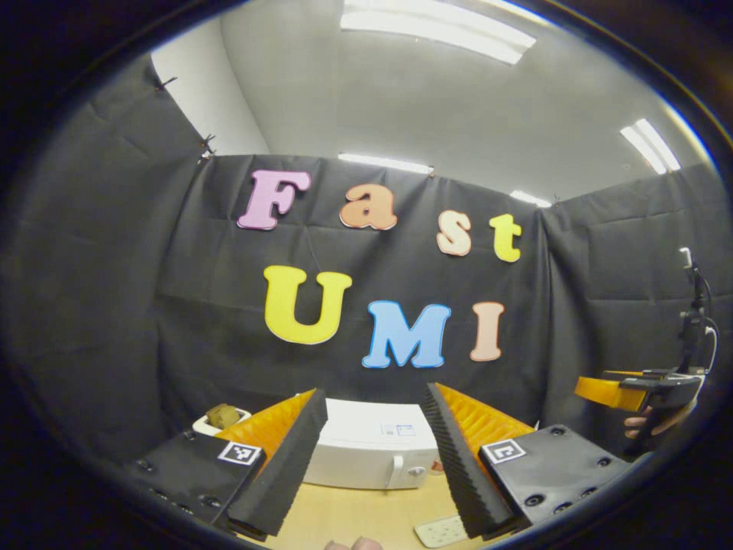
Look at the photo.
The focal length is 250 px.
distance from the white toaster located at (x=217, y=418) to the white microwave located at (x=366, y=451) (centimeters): 45.1
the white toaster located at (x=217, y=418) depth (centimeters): 50.1
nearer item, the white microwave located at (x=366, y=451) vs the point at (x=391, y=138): white microwave located at (x=366, y=451)
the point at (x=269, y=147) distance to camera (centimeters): 262.5
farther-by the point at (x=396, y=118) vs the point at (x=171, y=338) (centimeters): 122.1
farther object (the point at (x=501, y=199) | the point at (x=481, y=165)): point at (x=481, y=165)
